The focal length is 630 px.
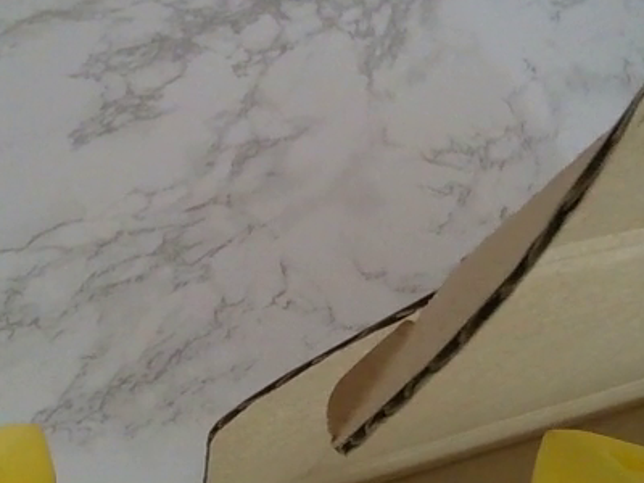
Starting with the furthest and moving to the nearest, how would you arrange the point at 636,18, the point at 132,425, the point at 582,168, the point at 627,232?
1. the point at 636,18
2. the point at 132,425
3. the point at 627,232
4. the point at 582,168

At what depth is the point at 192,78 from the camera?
0.40 m

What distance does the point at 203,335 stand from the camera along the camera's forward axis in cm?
31.1

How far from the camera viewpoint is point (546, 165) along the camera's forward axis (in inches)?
17.09

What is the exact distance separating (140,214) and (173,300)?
5.5 cm

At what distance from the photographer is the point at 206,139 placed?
0.38 m

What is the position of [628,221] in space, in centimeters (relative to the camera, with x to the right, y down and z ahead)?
(4.9, -0.3, 10.3)

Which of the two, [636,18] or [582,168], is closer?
[582,168]

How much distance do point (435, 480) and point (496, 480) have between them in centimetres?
3.2

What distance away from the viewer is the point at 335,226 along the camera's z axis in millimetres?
366

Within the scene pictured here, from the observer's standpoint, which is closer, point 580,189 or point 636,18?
point 580,189

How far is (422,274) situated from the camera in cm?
36.2

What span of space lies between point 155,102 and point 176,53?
0.149ft

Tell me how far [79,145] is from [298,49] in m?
0.17

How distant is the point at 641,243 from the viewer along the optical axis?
116 mm

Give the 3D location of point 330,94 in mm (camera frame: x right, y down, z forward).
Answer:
(5, -98, 424)

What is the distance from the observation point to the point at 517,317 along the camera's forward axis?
13.5 cm

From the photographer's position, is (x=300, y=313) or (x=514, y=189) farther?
(x=514, y=189)

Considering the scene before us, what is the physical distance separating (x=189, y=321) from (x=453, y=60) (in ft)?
0.93

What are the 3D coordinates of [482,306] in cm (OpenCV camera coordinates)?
(2.2, 0.9, 8.6)

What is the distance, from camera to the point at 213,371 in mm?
303

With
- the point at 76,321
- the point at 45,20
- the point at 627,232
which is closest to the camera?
the point at 627,232

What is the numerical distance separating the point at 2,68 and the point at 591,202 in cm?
37.7
